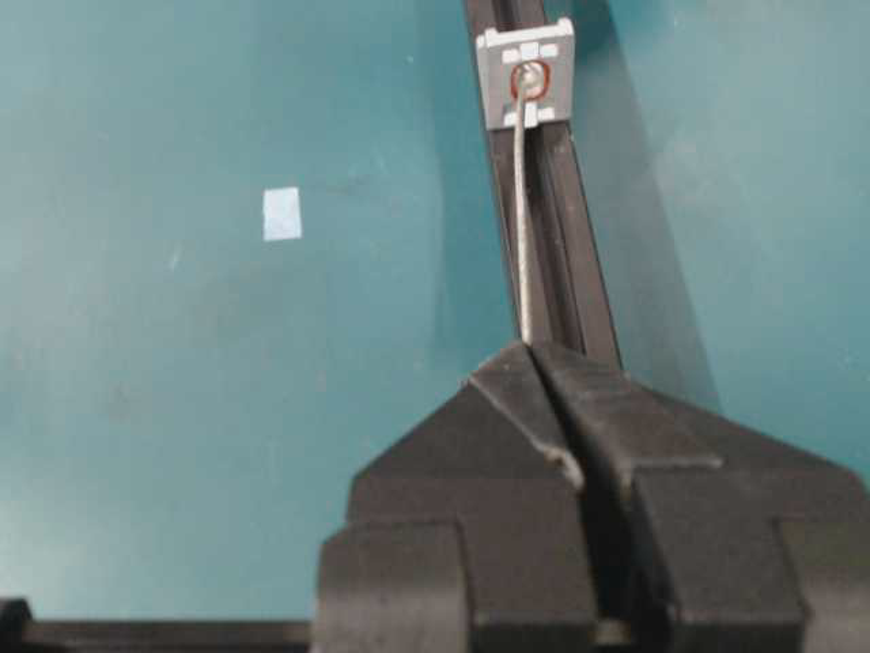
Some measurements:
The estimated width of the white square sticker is 1.0 cm.
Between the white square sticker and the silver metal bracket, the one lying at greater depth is the white square sticker.
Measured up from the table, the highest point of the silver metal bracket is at 6.4 cm.
